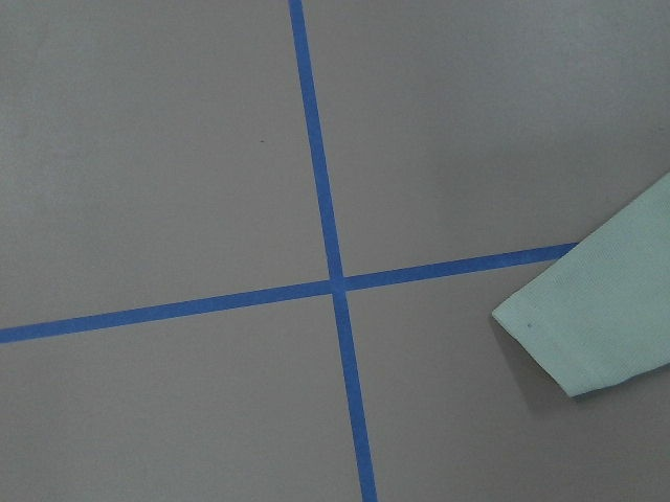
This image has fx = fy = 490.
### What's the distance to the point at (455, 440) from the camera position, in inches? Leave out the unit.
12.9

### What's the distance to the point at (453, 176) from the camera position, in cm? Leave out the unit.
35.2

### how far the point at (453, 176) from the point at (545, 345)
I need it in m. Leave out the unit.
0.133

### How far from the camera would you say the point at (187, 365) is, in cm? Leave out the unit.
33.3

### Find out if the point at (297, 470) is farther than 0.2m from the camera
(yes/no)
Yes.

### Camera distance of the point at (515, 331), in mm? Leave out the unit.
329

